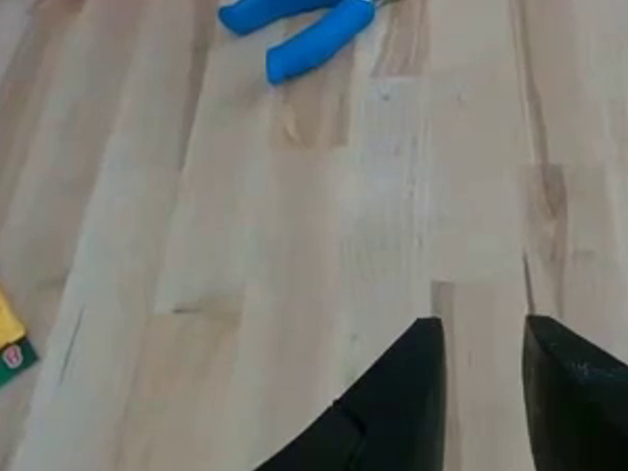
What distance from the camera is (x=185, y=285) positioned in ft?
1.13

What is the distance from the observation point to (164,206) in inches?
14.62

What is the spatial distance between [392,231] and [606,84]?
0.15m

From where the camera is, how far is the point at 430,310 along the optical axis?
310 mm

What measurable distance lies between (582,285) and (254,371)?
15.5cm

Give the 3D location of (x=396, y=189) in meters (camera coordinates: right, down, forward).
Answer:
(0.043, -0.024, 0.348)

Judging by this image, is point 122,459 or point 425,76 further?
point 425,76

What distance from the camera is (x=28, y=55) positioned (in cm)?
45.2

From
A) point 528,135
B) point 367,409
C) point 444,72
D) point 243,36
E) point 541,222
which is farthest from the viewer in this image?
point 243,36

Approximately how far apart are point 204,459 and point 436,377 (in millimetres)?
237

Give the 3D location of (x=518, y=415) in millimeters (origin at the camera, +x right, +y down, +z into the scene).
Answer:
(86, 76, 278)

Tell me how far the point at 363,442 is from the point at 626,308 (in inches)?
10.27

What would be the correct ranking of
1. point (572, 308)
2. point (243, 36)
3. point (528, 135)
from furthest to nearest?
point (243, 36)
point (528, 135)
point (572, 308)

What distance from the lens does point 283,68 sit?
0.39 meters

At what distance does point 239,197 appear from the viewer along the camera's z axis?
365 millimetres

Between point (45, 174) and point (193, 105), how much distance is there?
0.286 ft

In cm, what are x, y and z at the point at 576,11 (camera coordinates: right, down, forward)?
(15.5, -13.4, 38.5)

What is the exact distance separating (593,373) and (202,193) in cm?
30.7

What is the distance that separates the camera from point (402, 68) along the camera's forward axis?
1.275ft

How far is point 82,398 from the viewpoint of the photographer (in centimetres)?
32.6

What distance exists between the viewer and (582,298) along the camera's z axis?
0.30 meters

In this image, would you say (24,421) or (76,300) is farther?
(76,300)

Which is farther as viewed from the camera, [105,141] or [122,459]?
[105,141]
